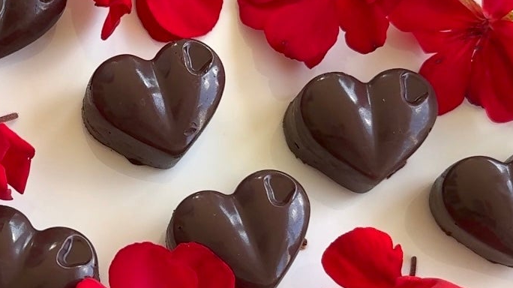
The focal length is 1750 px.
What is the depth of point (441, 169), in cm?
36.2
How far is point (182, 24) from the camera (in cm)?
35.7
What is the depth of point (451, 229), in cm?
35.6
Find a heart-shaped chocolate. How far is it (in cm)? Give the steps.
Pixel: (361, 124)
Opposite edges: (286, 140), (437, 107)
Size in the image = √((437 − 286)² + (140 − 107)²) = 155 px
Actual size ≈ 3.1 cm
Distance from the camera = focal length × actual size ÷ size in the image = 1750 × 3.1 ÷ 155 = 35.0 cm
